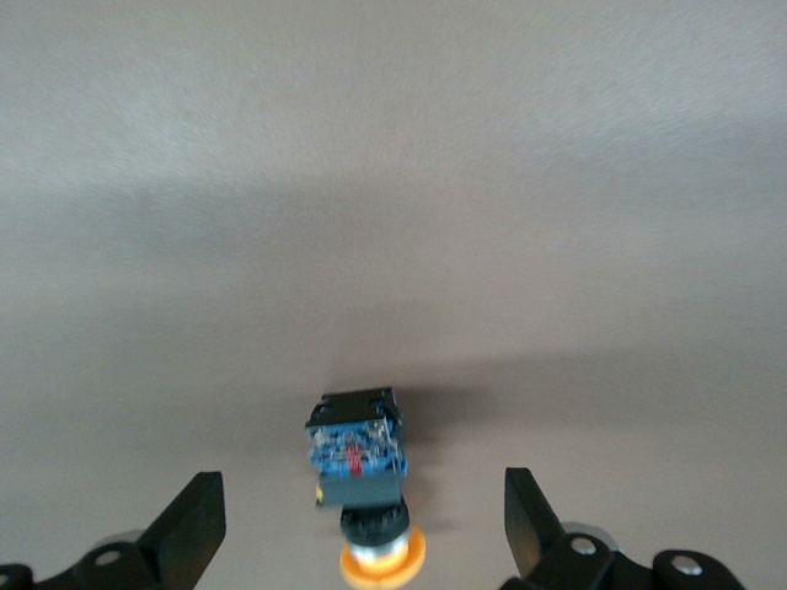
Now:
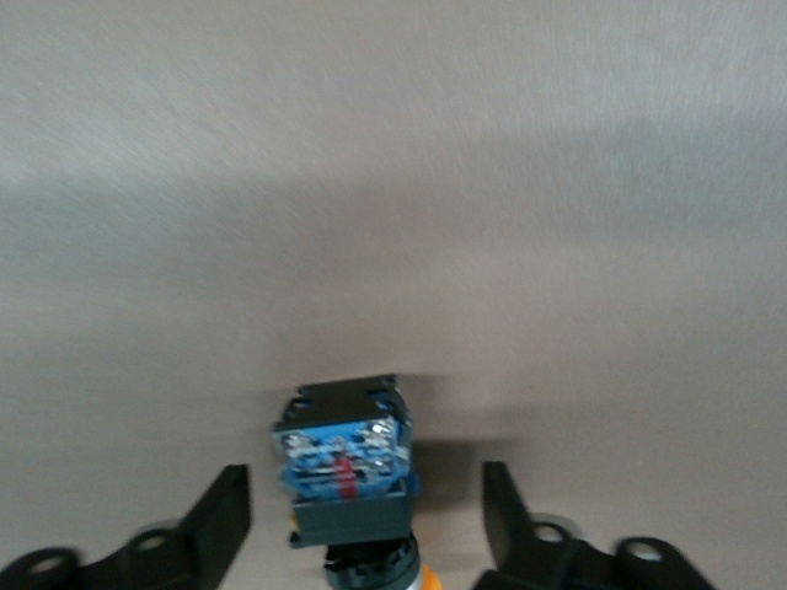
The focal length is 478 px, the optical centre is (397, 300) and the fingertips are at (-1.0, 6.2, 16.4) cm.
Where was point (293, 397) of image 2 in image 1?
[317, 403]
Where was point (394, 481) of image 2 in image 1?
[388, 463]
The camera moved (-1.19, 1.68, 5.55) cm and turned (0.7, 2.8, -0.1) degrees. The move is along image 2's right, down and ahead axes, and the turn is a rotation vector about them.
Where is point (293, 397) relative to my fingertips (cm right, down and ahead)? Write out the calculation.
In image 1: (317, 403)
Lens distortion: small
Corrected for the turn = (317, 403) rotated by (-0.7, -2.8, 0.1) degrees = (292, 410)
Parallax in y = 410 - 397 = 13 px
Pixels from centre = 410 - 300 = 110 px
Depth = (focal length * move down - pixels from centre * move ahead) / parallax = (478 * 1.68 - 110 * 5.55) / 13 = (803.04 - 610.5) / 13 = 192.54 / 13 = 14.8 cm
Right of the camera = (x - centre x) * depth / focal length = (293 - 397) * 14.8 / 478 = -3.2 cm
Down from the camera = (y - centre y) * depth / focal length = (397 - 300) * 14.8 / 478 = 3.0 cm
Offset = (right, down, depth) - fingertips = (-3.2, 3.0, 14.8) - (-1.0, 6.2, 16.4) = (-2.2, -3.2, -1.6) cm
Is that point where the fingertips would close? no
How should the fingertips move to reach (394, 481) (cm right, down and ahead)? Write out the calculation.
In image 1: (388, 463)
Lens distortion: small
Corrected for the turn = (388, 463) rotated by (-0.7, -2.8, 0.1) degrees = (364, 470)
Parallax in x = 364 - 394 = -30 px
Pixels from centre = 364 - 397 = -33 px
Depth = (focal length * move right - pixels from centre * move ahead) / parallax = (478 * (-1.19) - (-33) * 5.55) / (-30) = (-568.82 - (-183.15)) / (-30) = -385.67 / (-30) = 12.9 cm
Right of the camera = (x - centre x) * depth / focal length = (394 - 397) * 12.9 / 478 = -0.1 cm
Down from the camera = (y - centre y) * depth / focal length = (481 - 300) * 12.9 / 478 = 4.9 cm
Offset = (right, down, depth) - fingertips = (-0.1, 4.9, 12.9) - (-1.0, 6.2, 16.4) = (0.9, -1.3, -3.5) cm
Is that point where the fingertips would close? maybe
